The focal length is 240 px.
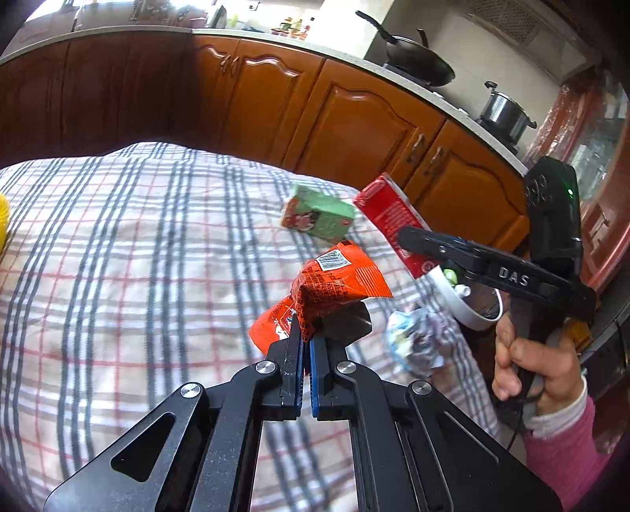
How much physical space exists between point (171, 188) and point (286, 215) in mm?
155

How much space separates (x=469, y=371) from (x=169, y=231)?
1.279ft

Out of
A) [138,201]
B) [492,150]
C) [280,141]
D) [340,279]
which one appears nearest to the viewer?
[340,279]

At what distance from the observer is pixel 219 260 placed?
230 mm

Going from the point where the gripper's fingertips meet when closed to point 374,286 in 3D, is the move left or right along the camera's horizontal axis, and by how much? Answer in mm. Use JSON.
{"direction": "right", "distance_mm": 33}

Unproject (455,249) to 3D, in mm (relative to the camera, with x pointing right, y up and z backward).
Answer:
(101, 6, -139)

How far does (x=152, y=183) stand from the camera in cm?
26.8

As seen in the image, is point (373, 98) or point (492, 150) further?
point (373, 98)

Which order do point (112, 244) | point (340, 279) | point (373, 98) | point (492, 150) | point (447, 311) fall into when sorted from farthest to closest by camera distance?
point (373, 98) > point (492, 150) > point (447, 311) > point (112, 244) > point (340, 279)

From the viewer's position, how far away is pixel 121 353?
0.131 meters

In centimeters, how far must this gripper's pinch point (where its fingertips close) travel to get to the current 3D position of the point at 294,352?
4.3

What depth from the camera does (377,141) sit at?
2.346 ft

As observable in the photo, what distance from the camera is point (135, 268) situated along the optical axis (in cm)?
18.2

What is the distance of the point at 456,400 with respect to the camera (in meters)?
0.200

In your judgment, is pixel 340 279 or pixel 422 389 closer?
pixel 422 389

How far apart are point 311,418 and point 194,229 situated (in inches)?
8.44

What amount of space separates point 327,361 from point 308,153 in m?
0.898

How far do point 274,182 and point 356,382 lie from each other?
33.9 cm

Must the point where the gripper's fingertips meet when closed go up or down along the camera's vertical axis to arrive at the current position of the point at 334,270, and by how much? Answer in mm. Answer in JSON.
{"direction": "up", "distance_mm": 29}

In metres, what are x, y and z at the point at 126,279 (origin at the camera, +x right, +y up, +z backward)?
(-0.154, -0.018, -0.172)

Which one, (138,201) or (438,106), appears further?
(438,106)

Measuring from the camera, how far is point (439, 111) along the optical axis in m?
0.556

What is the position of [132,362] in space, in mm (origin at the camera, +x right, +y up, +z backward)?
(-123, -75, -132)

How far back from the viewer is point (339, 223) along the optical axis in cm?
29.9

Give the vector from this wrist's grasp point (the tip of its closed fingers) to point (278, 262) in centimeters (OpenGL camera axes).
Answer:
(-2.6, 3.1, -12.8)

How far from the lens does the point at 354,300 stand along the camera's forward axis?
0.106 m

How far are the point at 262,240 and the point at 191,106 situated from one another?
1.239 meters
